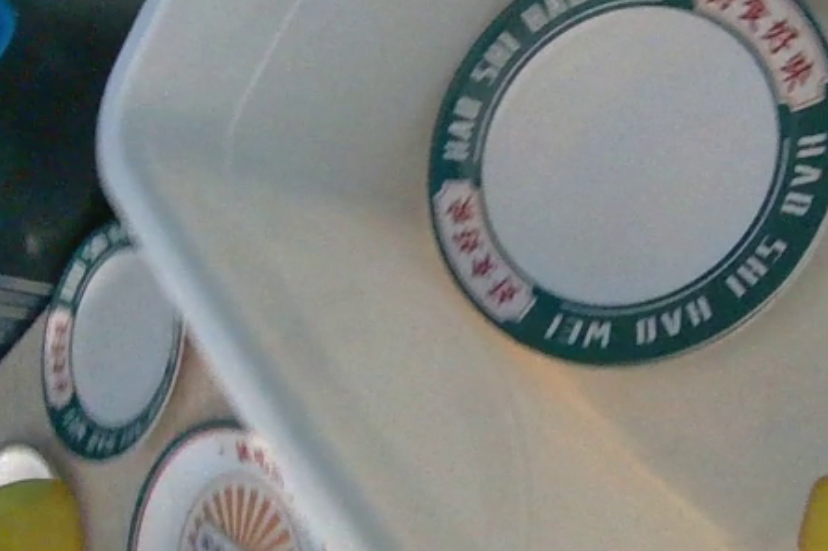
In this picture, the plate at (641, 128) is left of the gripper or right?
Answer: right
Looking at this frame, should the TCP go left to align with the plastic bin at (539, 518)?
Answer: No.
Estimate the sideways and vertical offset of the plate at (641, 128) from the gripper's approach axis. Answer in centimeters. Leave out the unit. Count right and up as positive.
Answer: (9.3, -2.4)
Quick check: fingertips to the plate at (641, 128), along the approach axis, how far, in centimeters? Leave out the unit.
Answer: 24.6
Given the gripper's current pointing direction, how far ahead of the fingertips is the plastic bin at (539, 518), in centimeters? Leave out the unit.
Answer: 9.7
